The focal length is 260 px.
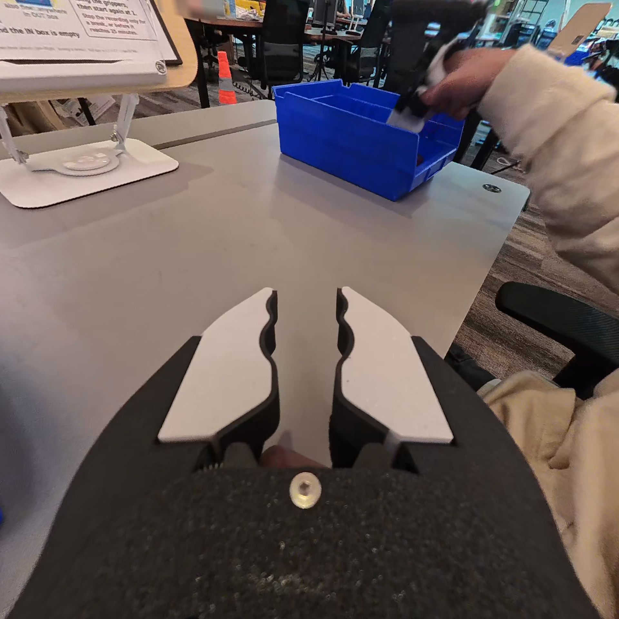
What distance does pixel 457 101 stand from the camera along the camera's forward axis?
0.370 meters

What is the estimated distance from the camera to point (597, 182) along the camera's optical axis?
0.935 feet

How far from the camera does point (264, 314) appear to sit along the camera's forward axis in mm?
104

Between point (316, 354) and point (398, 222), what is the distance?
271mm

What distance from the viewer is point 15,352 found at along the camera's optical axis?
0.679 feet

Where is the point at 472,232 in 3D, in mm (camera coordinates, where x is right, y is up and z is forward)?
(251, 118, 399)

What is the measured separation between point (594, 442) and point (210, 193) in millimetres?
516

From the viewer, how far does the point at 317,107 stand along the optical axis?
1.364ft

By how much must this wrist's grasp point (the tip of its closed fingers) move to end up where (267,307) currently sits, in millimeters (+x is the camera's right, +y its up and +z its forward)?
(-16, -9, -34)

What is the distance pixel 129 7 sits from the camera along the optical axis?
1.020 feet

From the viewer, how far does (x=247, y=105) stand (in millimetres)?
728

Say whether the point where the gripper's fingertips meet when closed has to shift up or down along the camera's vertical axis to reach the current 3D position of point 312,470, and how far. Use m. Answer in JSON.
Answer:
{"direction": "down", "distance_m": 0.042}

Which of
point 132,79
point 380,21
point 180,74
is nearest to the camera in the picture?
point 132,79

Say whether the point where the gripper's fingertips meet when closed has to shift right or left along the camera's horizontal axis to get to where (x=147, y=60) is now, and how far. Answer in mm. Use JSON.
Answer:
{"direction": "left", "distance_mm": 202}

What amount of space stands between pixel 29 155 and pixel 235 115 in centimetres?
43.6

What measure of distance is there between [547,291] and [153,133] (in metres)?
0.764

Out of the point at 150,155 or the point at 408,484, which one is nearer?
the point at 408,484

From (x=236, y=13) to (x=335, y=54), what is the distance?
176.5 cm

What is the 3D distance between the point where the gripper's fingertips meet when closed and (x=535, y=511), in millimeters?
114

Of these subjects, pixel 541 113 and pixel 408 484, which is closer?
pixel 408 484

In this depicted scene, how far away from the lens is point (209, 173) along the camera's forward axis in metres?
0.439

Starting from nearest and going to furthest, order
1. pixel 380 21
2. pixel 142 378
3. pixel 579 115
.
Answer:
pixel 142 378 → pixel 579 115 → pixel 380 21

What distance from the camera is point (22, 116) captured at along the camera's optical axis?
3.780 ft

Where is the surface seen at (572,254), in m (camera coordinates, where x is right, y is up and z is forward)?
(0.339, 0.071, 0.335)

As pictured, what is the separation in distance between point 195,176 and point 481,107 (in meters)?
0.434

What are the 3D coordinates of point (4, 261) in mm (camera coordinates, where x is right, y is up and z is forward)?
(-314, 49, 268)

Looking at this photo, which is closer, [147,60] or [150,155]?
[147,60]
